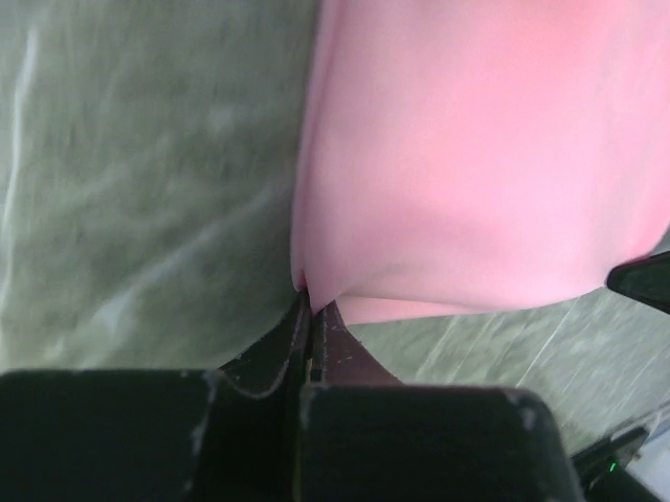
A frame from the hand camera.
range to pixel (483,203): 168 mm
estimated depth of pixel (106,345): 125 mm
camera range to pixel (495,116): 151 mm
